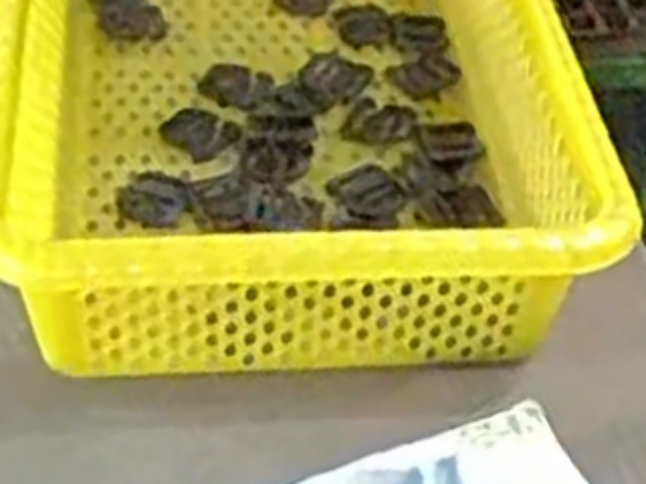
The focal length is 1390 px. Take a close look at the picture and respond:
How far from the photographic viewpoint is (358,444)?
0.549 m

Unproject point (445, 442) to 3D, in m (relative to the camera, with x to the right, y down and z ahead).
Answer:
(0.045, 0.074, 0.511)

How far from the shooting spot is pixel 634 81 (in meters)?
1.435

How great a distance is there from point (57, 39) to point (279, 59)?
0.121 metres

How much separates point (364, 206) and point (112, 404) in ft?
0.521

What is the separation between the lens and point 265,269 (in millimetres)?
503

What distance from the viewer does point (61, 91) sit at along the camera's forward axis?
68.3 centimetres

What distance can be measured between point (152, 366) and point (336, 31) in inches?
10.58

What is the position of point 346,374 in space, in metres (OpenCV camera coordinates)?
(0.010, 0.055, 0.574)

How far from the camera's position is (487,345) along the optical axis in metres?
0.571

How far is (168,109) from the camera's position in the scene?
699mm

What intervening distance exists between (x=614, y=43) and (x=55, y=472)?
103.5 cm

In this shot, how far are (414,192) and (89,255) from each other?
0.683 ft

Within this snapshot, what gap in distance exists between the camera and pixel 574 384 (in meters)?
0.614

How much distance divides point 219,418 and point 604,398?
0.175m

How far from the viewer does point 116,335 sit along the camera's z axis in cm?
54.2

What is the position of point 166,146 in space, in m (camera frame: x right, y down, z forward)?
(-0.075, -0.046, 0.673)

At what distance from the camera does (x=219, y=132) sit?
687mm
